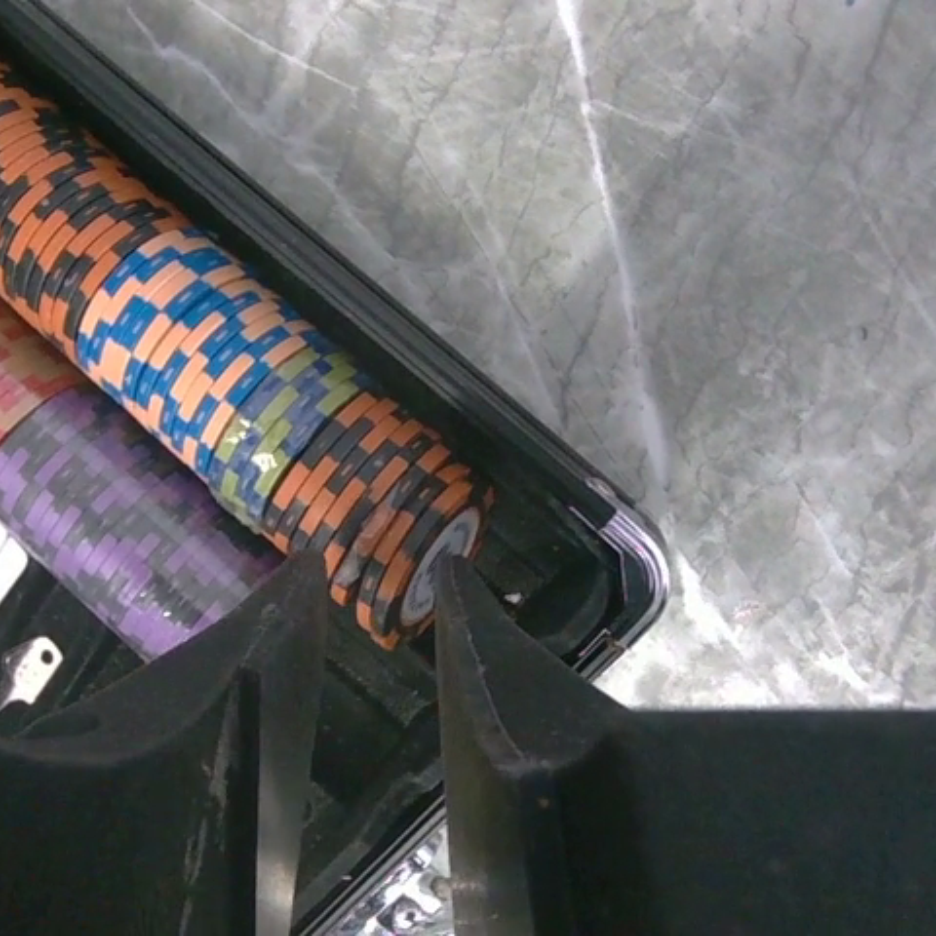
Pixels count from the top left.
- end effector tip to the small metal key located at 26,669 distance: 140mm
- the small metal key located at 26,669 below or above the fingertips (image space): below
